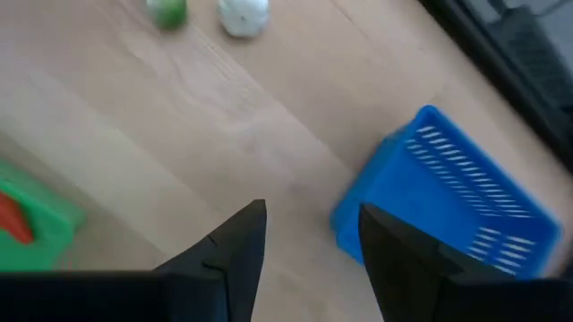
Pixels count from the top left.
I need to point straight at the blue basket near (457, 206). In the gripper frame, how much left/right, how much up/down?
right by 14.2cm / down by 7.3cm
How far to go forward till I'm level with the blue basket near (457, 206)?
13.6cm
